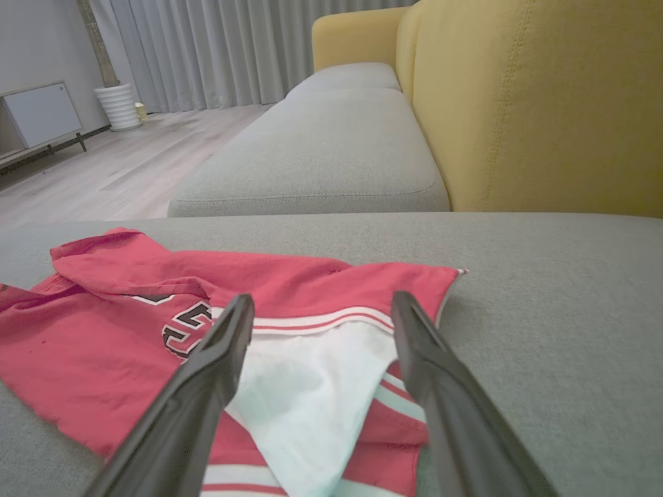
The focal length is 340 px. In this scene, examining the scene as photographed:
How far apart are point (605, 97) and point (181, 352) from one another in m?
0.576

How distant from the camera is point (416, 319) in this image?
9.3cm

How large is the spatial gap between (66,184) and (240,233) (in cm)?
211.6

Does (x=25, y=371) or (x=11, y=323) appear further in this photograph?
(x=11, y=323)

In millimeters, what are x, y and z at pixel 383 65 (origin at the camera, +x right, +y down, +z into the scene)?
(350, -1236, 2409)

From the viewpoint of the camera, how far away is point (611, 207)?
52.4 centimetres

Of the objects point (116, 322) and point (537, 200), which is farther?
point (537, 200)

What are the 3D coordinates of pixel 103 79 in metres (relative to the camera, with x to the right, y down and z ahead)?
(-2.143, -1.588, 3.165)

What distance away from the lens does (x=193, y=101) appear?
380.8 cm

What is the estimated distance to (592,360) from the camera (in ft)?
0.751

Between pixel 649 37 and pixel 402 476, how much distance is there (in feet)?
1.844

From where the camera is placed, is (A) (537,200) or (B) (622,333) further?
(A) (537,200)

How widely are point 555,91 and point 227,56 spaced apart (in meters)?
3.817

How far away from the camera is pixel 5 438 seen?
204mm

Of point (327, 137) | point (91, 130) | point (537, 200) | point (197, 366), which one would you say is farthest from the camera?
point (91, 130)

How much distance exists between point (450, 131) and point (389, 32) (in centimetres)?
223.7

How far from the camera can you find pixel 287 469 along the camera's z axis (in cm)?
16.6

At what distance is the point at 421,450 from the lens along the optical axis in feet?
0.604

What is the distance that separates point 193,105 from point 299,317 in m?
4.218

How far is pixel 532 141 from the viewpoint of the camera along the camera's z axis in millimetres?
495

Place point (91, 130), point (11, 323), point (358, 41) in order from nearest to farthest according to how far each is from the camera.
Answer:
1. point (11, 323)
2. point (358, 41)
3. point (91, 130)

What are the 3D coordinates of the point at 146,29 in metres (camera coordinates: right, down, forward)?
(-1.892, -2.246, 3.503)

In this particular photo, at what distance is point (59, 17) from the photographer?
9.085ft
